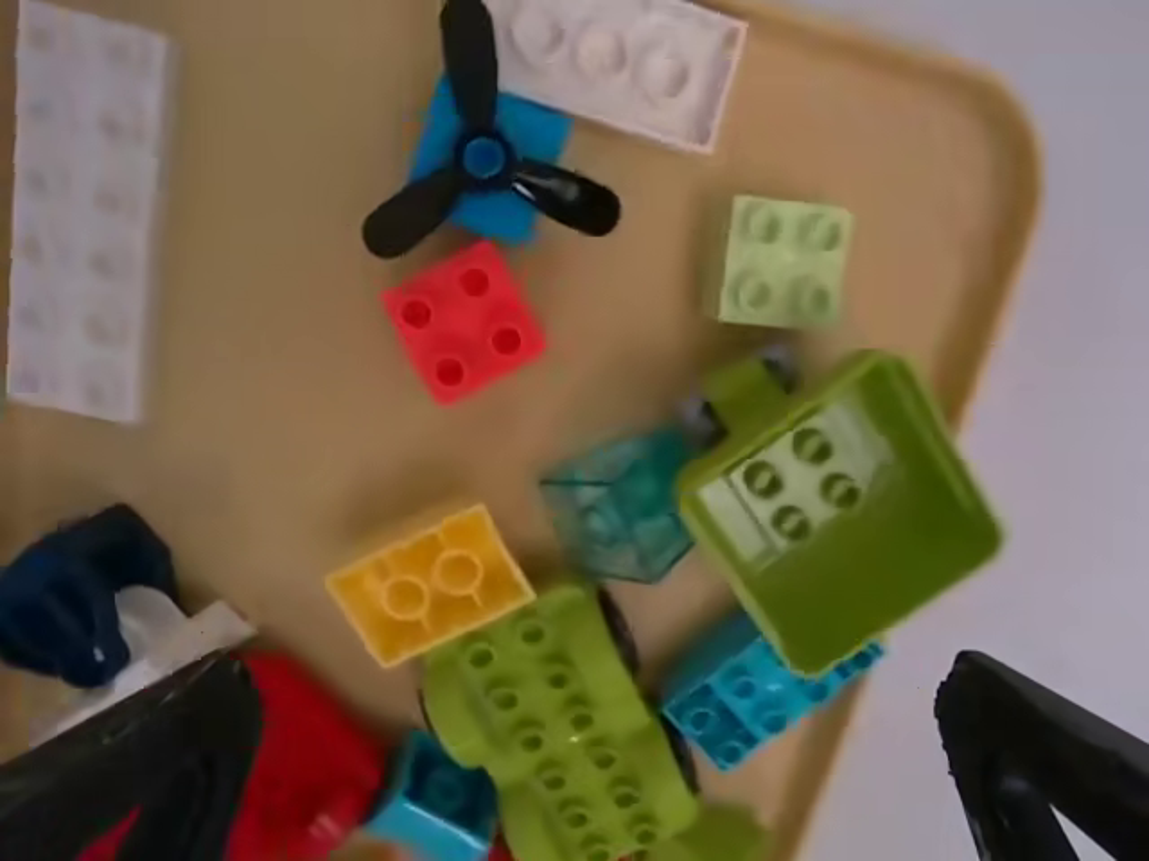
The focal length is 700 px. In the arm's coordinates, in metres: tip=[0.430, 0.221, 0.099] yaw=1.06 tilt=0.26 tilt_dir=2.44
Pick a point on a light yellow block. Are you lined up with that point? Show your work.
Light yellow block: at (433, 587)
Where the gripper would land: (572, 483)
Error right in the image: about -0.040 m
Error up in the image: about -0.026 m
Image right, in the arm's axes = (cos(yaw), sin(yaw)) = (cos(1.06), sin(1.06)) = (0.489, 0.872)
Image up, in the arm's axes = (-sin(yaw), cos(yaw)) = (-0.872, 0.489)
Move = error right * image right + error up * image up = -0.040 * (0.489, 0.872) + (-0.026) * (-0.872, 0.489) = (0.003, -0.048) m
Goal = tip + move = (0.430, 0.221) + (0.003, -0.048) = (0.433, 0.173) m
Distance to move = sqrt(0.003^2 + (-0.048)^2) = 0.048 m
Lined up (within 0.02 m)? 0.048 >= 0.02, so no
